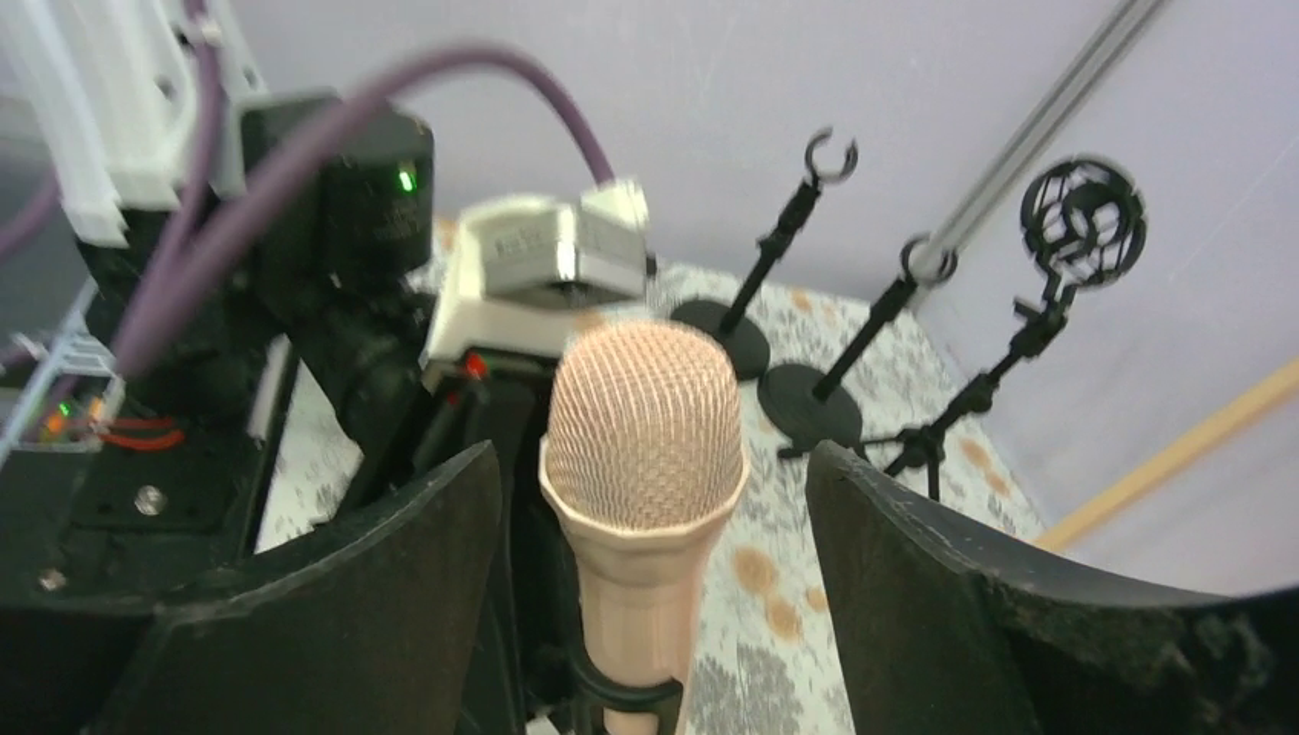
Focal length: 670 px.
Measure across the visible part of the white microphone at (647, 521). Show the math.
Physical size ≈ 3.8 cm
Edges: (547, 500), (718, 537)
Apparent size = √((718 - 547)² + (537 - 500)²) = 175 px
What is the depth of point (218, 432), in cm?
41.0
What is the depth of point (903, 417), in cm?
71.6
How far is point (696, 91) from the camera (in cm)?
65.5
